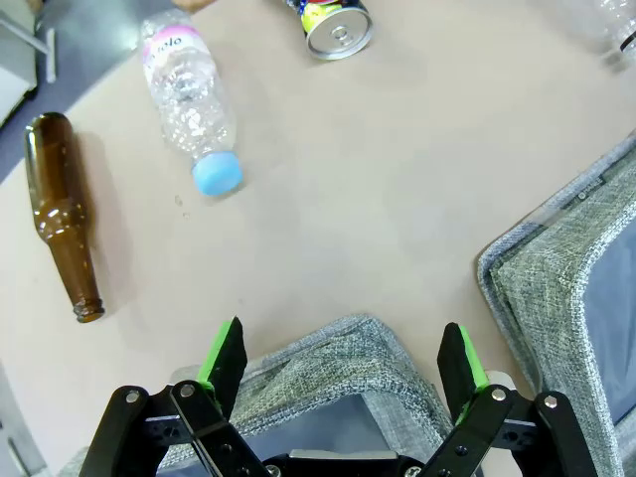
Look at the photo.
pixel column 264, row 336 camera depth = 0.247 metres
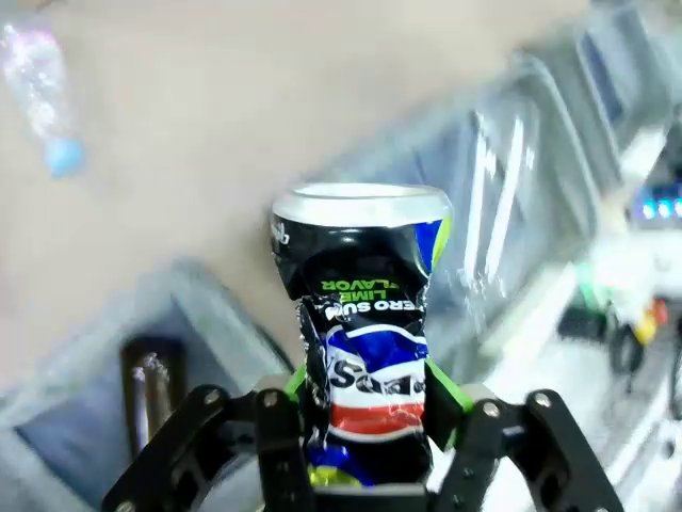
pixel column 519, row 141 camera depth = 0.382 metres
